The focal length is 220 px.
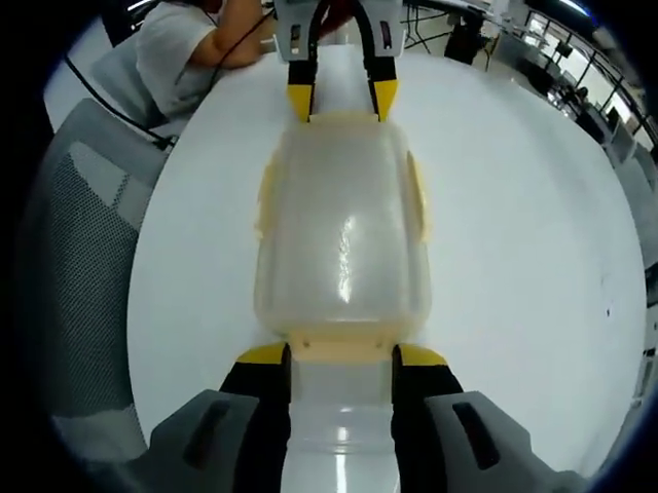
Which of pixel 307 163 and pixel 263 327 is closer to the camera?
pixel 263 327

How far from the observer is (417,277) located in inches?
5.28

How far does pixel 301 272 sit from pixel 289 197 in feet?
0.18

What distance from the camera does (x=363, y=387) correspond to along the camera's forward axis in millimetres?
118

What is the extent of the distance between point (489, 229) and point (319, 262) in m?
0.14

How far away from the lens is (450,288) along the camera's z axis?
5.35 inches

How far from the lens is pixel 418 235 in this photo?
0.14 metres

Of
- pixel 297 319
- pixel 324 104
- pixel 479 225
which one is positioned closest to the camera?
pixel 297 319

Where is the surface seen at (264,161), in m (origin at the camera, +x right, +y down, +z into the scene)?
(-0.064, -0.078, 0.174)

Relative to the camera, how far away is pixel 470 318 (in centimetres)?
12.8

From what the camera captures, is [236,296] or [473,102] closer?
[236,296]

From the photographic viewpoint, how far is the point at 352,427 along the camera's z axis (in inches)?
4.28

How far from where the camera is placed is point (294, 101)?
15.4 centimetres

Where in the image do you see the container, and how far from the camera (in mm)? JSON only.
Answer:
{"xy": [342, 241], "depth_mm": 138}

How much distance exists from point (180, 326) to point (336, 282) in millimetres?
130

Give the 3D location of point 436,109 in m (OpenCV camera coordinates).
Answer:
(0.117, -0.166, 0.198)

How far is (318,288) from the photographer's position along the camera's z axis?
131mm
